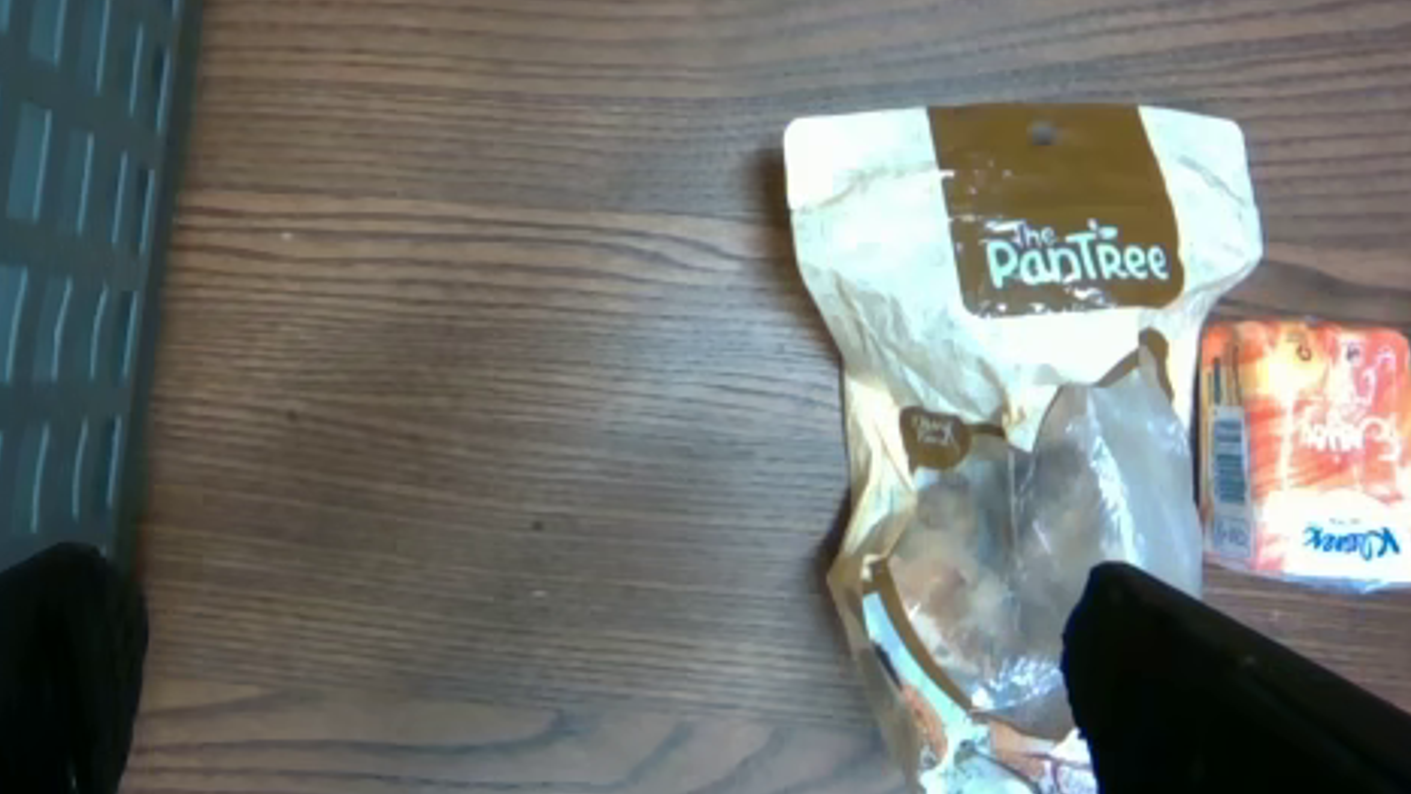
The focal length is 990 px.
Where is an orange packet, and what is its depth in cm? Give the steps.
Position in the image: (1306, 425)
Edge pixels: (1314, 322), (1314, 580)
Apparent size = 580 - 322 = 258 px
Physical size ~ 7.6 cm
Distance from the camera = focal length * physical size / apparent size = 990 * 7.6 / 258 = 29.2 cm
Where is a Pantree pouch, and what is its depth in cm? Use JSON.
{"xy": [1024, 237], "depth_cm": 28.1}
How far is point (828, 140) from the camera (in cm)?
30.0
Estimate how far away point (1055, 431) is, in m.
0.279
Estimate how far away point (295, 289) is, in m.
0.332
